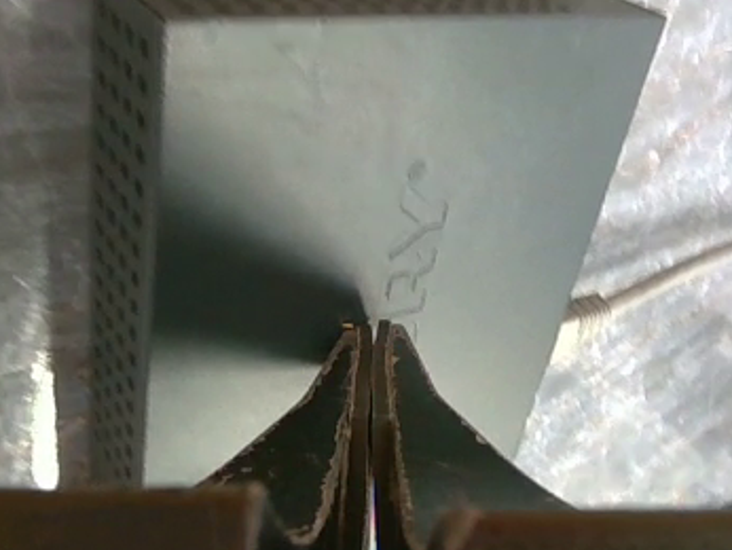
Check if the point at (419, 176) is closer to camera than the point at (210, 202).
No
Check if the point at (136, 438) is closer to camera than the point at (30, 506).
No
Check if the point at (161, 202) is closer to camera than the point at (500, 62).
Yes
